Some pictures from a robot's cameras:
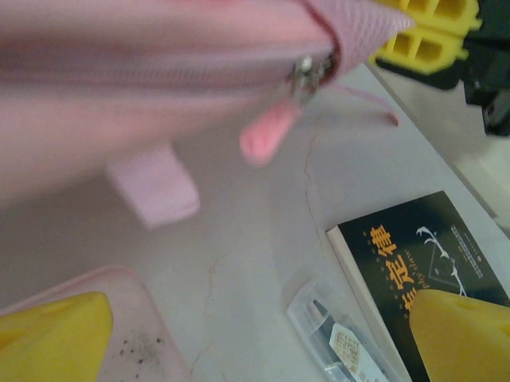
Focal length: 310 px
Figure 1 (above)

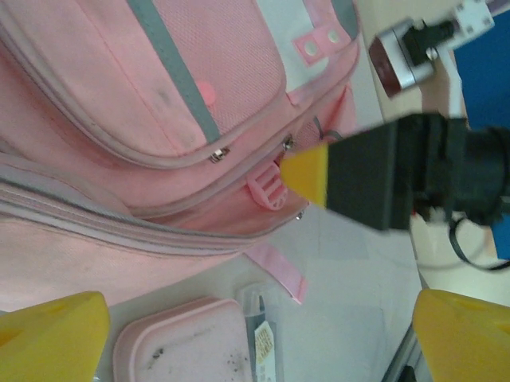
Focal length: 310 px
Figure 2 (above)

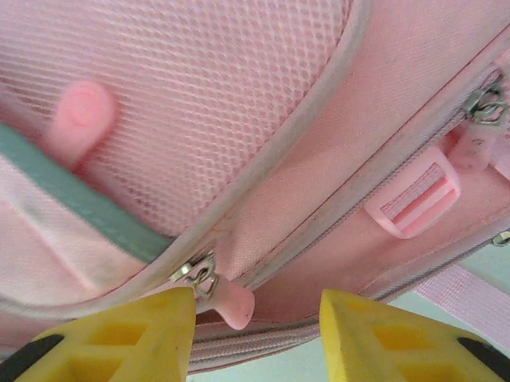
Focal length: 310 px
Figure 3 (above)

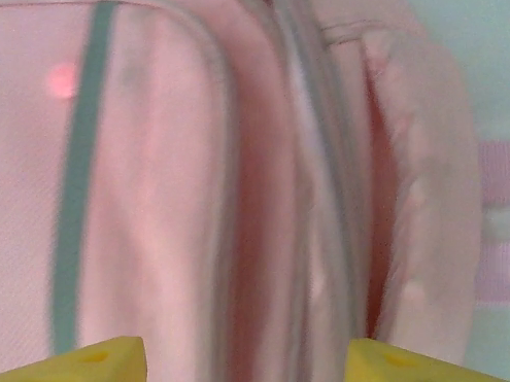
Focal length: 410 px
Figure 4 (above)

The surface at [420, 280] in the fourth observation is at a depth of 0.13 m.
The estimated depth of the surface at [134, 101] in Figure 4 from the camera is 0.14 m.
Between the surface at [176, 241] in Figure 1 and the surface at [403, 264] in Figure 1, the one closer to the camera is the surface at [176, 241] in Figure 1.
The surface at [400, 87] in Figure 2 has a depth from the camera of 0.20 m.
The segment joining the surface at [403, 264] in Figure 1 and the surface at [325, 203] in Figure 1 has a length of 0.09 m.
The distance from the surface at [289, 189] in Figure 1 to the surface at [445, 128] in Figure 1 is 0.37 m.
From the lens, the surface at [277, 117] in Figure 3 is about 0.07 m away.
